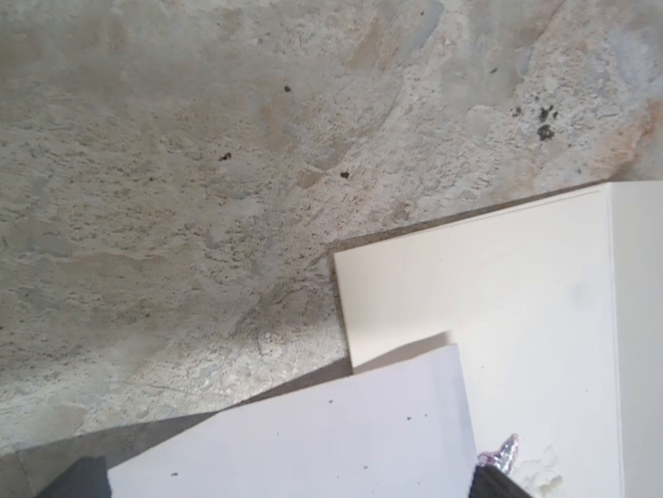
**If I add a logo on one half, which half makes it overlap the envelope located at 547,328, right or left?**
right

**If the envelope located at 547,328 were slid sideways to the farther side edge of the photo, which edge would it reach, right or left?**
left

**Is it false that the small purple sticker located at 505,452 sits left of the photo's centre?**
yes

